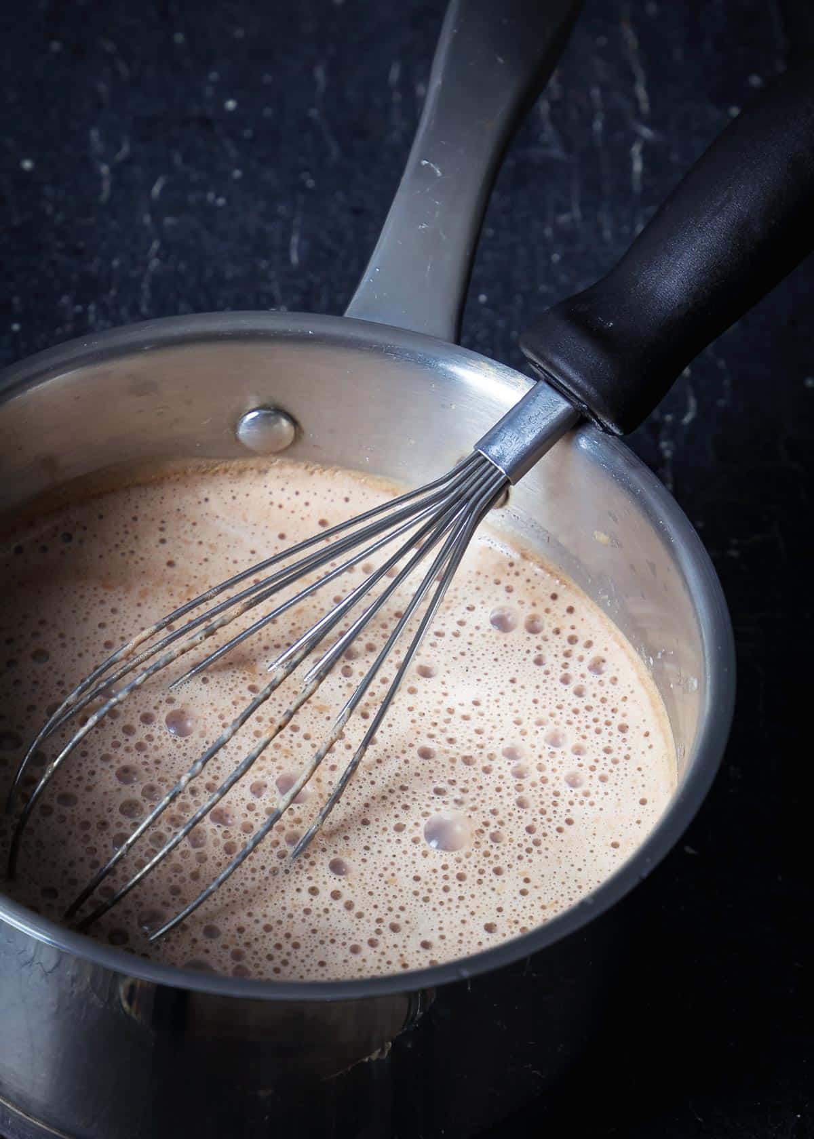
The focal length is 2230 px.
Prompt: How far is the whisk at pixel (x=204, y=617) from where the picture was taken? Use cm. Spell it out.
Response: forty-four centimetres

